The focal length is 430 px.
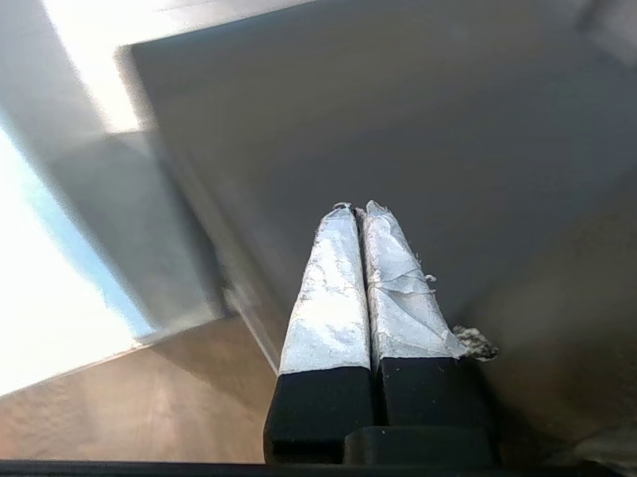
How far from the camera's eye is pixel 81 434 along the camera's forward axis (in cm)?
73.3

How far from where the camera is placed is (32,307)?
86.5 centimetres

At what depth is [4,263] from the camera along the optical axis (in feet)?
3.03

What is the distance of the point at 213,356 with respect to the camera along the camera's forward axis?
826 mm

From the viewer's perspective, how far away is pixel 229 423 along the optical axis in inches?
29.79

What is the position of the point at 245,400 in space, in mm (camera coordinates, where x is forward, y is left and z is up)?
(781, 133, -296)

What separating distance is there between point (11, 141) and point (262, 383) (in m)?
0.56

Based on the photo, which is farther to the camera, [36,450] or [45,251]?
[45,251]

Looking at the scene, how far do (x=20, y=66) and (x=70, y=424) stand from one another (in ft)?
1.91

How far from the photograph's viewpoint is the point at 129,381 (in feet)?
2.59

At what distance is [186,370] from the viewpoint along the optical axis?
0.81m

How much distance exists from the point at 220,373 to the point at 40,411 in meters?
0.32

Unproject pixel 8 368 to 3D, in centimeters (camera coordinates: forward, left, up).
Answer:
(79.4, 58.0, -24.2)

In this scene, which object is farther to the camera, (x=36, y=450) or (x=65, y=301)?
(x=65, y=301)

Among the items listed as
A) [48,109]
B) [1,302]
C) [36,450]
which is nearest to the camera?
[48,109]

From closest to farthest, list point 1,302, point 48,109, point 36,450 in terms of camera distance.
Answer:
point 48,109, point 36,450, point 1,302

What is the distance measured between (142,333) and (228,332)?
0.17 meters

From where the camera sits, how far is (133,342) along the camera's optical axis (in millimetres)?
834

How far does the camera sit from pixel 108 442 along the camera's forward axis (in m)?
0.73

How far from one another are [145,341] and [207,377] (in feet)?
0.48

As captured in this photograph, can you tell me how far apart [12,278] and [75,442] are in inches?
15.60

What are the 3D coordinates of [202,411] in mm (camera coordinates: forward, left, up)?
(765, 208, -310)
